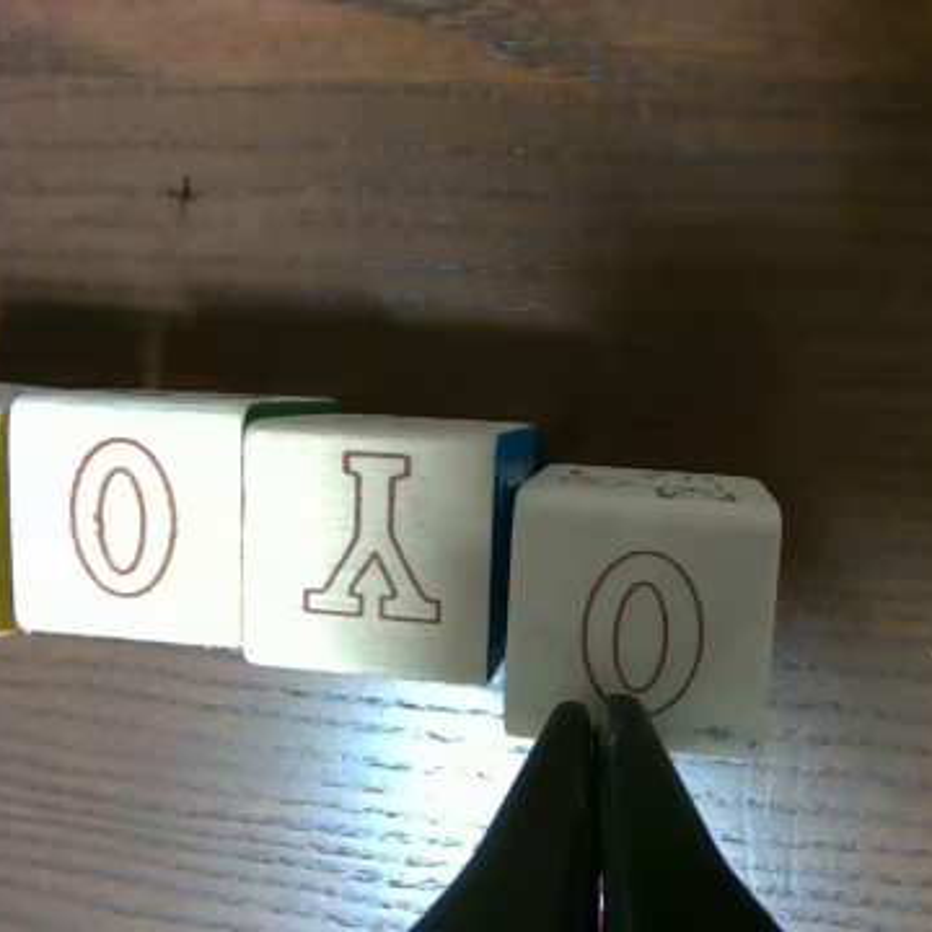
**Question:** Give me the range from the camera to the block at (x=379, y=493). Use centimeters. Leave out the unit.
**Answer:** 9.6

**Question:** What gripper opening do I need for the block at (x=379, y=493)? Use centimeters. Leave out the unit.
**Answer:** 3.0

